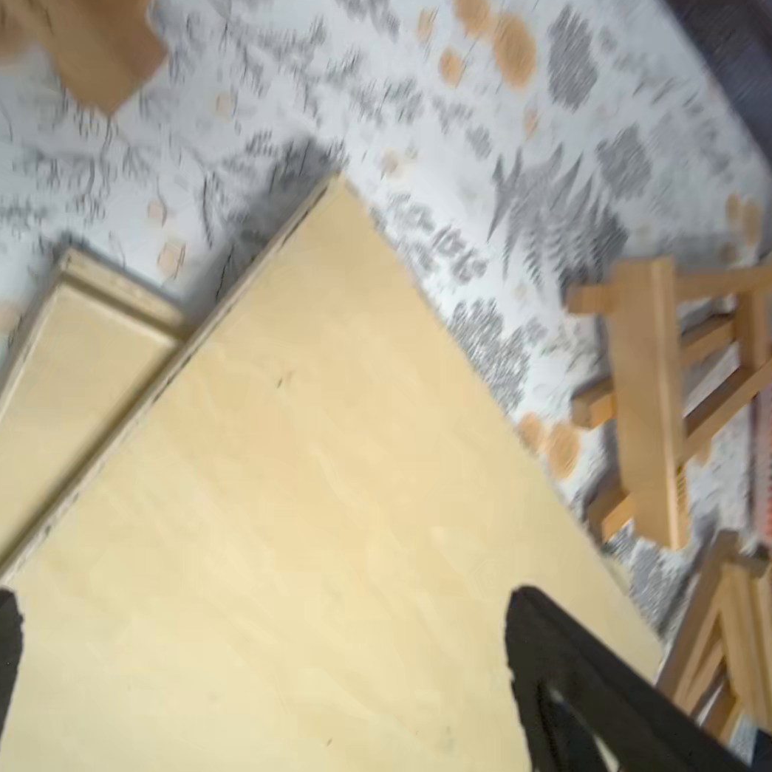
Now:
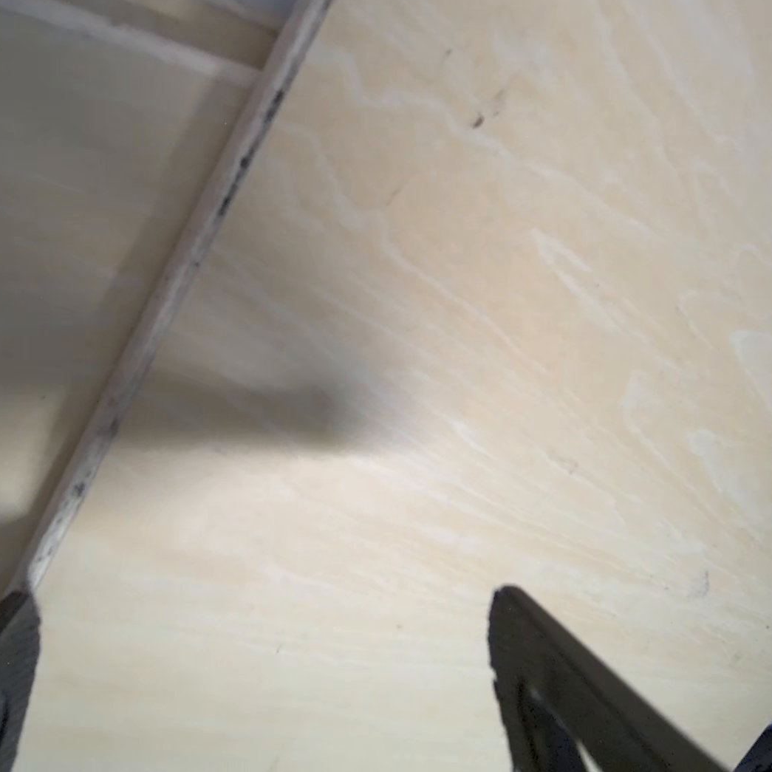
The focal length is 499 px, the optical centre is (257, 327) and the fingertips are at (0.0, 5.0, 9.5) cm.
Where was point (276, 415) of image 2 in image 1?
[160, 511]
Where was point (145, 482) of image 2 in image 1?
[82, 535]
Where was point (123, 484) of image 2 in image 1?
[69, 533]
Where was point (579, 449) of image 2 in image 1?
[340, 586]
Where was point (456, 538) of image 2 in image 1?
[257, 633]
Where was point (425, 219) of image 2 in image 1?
[251, 423]
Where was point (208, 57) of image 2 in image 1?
[162, 336]
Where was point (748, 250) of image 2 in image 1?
[434, 477]
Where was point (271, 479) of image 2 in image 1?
[150, 552]
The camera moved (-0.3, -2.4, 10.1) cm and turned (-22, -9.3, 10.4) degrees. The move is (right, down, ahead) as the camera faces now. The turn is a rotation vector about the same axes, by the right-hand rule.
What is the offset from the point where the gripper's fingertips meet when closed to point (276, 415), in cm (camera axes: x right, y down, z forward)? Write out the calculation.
Same point in image 1: (160, 511)
Lens distortion: small, but non-square pixels can throw off triangulation
Depth by eye ≈ 11.1 cm
Right of the camera ≈ 0.4 cm
Down from the camera ≈ 1.8 cm
Offset = (right, down, depth) − fingertips = (0.4, 1.8, 11.1) − (0.0, 5.0, 9.5) = (0.4, -3.2, 1.6) cm
If I closed now, would that point be between the fingertips? no
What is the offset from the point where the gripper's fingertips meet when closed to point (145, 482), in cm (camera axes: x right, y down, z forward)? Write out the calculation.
Same point in image 1: (82, 535)
Lens distortion: small, but non-square pixels can throw off triangulation
Depth by eye ≈ 10.5 cm
Right of the camera ≈ -2.4 cm
Down from the camera ≈ 3.1 cm
Offset = (right, down, depth) − fingertips = (-2.4, 3.1, 10.5) − (0.0, 5.0, 9.5) = (-2.4, -1.9, 1.0) cm
If I closed now, would that point be between the fingertips? no
